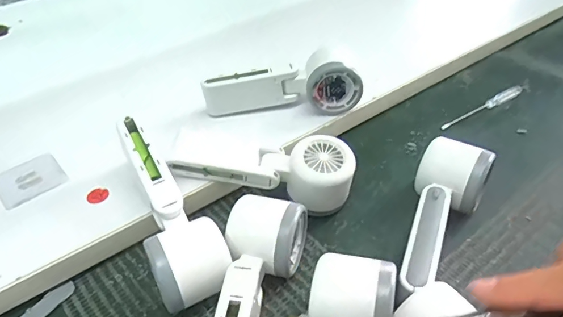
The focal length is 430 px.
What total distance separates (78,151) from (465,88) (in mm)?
453

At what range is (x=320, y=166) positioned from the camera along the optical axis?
1.227ft

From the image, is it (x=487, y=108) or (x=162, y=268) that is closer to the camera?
(x=162, y=268)

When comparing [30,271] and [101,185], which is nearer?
[30,271]

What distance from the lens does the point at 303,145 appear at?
391 mm

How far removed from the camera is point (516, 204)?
1.311 ft

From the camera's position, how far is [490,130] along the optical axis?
0.484 metres

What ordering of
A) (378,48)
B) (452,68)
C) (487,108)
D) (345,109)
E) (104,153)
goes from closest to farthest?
1. (104,153)
2. (345,109)
3. (487,108)
4. (452,68)
5. (378,48)

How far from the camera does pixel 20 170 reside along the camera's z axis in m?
0.418

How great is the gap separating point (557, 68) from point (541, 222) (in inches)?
11.36

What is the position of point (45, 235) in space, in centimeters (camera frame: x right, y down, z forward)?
(-19.8, 6.4, 36.2)

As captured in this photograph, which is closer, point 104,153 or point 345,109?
point 104,153

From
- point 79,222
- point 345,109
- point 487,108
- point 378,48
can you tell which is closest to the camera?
point 79,222

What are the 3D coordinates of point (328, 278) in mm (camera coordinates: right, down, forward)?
(33, 82, 297)

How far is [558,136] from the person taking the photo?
468mm

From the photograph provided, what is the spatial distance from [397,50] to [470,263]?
1.121 meters

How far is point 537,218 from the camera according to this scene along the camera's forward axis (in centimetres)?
39.1

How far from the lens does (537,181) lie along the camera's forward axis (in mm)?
417

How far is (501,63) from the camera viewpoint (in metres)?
0.581

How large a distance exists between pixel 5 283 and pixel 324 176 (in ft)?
0.853

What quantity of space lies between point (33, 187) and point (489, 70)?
1.800 feet

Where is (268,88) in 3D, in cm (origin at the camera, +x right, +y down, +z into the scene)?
(-1.4, -7.4, 45.7)

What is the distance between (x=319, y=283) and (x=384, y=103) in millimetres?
277
